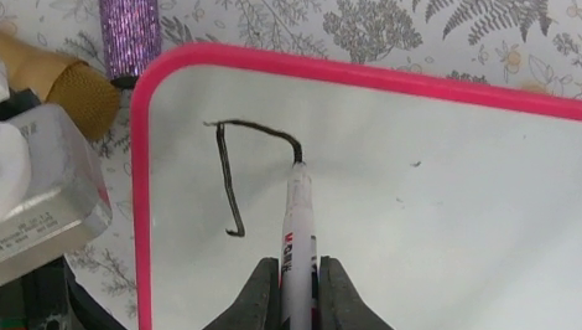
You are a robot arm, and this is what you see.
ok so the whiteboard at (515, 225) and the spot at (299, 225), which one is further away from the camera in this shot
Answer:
the whiteboard
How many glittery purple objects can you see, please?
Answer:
Just one
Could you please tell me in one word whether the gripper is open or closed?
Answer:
Closed
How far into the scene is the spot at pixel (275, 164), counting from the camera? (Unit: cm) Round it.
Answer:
~19 centimeters
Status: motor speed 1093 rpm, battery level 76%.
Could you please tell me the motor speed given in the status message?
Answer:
The motor speed is 1093 rpm.
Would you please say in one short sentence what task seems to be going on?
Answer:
The gripper seems to be drawing or writing on a whiteboard.
